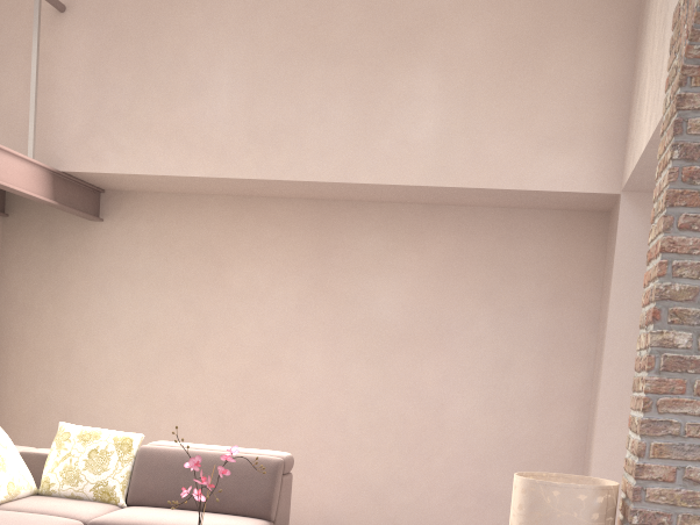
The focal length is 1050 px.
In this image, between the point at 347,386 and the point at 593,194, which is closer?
the point at 593,194

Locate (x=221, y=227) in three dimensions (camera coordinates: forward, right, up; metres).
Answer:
(7.11, -0.85, 0.22)

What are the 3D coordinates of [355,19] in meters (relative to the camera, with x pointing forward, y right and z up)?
(6.40, 0.02, 1.34)

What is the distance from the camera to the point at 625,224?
5.96 metres

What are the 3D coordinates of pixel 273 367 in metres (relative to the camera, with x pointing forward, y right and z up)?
(6.96, -0.50, -0.69)

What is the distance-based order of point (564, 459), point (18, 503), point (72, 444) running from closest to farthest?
point (18, 503) → point (72, 444) → point (564, 459)

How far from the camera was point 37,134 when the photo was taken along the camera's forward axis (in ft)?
21.8

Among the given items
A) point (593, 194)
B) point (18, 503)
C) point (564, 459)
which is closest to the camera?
point (18, 503)

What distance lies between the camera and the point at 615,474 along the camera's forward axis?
581 centimetres

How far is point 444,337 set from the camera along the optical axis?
22.3 feet

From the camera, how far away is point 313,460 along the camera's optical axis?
6.86 metres

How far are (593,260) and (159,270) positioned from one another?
2.81 m

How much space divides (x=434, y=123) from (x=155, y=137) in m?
1.66

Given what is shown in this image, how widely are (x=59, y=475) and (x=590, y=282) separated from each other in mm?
3418

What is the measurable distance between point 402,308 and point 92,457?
2343 mm

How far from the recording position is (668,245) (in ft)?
12.2

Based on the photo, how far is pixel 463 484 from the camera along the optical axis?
6.68 meters

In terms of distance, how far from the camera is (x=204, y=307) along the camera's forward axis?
708 cm

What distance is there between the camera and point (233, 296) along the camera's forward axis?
706cm

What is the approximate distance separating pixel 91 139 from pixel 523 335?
2.91 m

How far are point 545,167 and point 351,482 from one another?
7.56 ft

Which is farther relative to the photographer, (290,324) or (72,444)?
(290,324)

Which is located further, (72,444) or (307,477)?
(307,477)
